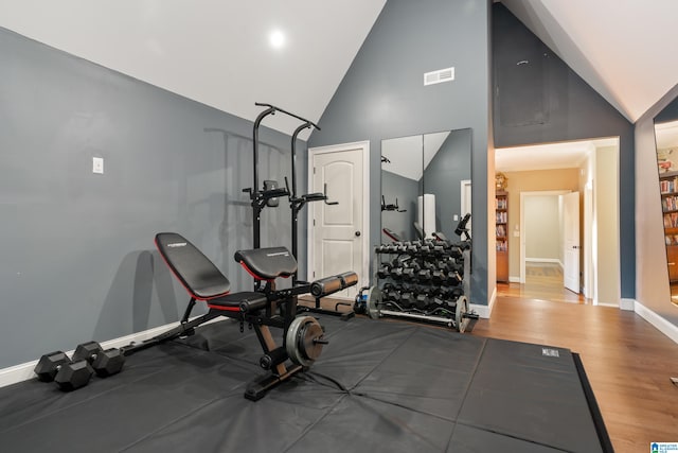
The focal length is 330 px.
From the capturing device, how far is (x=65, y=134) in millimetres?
2387

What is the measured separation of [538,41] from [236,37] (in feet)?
13.5

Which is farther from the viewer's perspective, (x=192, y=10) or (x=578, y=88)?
(x=578, y=88)

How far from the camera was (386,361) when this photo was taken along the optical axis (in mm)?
2369

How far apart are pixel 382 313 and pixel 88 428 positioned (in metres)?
2.68

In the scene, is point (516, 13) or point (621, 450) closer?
point (621, 450)

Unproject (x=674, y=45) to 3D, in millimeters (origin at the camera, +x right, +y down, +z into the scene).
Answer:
(2612, -1411, 2553)

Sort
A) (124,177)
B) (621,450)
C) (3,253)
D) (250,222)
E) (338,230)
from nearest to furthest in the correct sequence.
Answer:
(621,450) → (3,253) → (124,177) → (250,222) → (338,230)

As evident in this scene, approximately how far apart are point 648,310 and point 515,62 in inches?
141

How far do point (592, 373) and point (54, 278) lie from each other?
12.7 feet

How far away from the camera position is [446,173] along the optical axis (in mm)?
3945

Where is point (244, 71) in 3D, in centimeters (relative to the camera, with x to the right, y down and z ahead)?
(-103, -168, 356)

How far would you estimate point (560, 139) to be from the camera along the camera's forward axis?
4.39 metres

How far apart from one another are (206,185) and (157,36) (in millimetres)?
1344

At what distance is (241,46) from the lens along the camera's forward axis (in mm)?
3344

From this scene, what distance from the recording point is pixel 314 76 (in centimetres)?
432

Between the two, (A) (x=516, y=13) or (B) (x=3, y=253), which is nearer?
(B) (x=3, y=253)

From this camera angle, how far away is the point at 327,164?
4781 mm

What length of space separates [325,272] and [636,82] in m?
4.12

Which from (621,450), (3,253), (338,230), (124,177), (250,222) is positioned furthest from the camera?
(338,230)

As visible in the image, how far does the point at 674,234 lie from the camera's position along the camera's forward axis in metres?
3.06

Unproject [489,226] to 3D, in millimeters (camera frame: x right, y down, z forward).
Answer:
(1892, 0, 4105)

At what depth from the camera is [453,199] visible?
12.8ft
